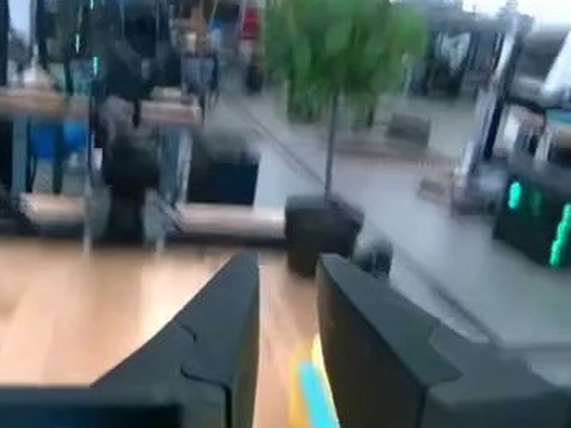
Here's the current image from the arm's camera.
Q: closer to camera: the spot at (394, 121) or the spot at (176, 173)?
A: the spot at (176, 173)
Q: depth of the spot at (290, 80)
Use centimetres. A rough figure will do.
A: approximately 68 cm
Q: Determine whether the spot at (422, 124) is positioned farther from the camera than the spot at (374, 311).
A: yes
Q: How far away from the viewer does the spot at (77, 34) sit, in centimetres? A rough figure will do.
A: approximately 62 cm
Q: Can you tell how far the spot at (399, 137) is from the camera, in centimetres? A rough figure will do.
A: approximately 512 cm
